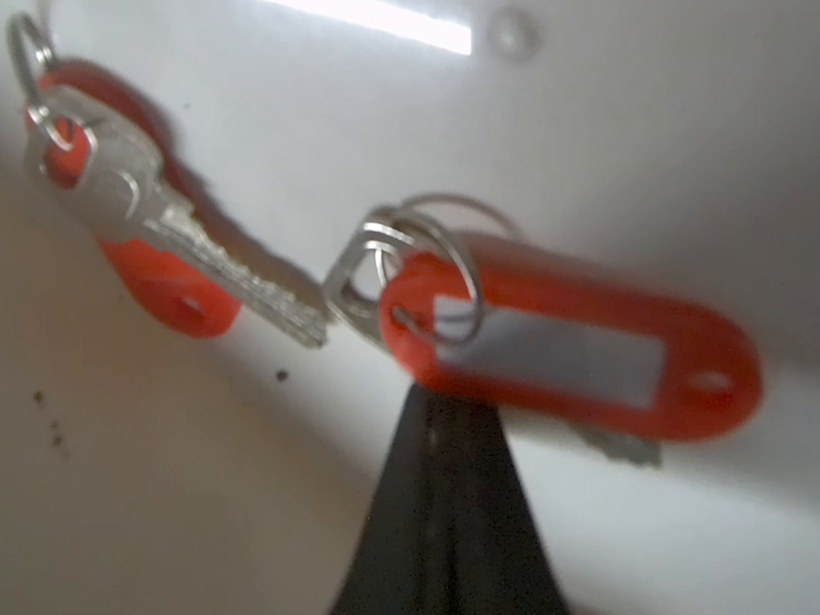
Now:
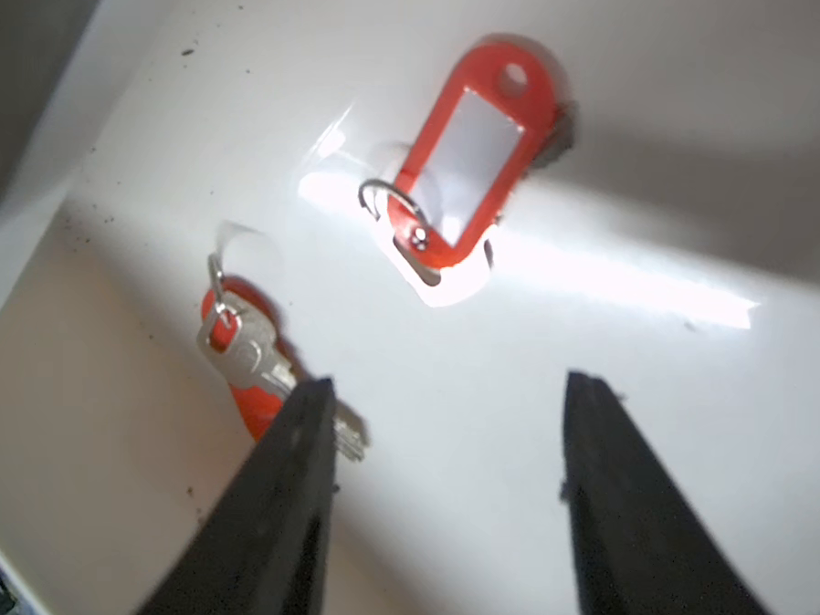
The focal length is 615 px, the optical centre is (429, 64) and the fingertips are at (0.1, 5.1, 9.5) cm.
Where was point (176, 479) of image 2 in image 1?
[27, 375]
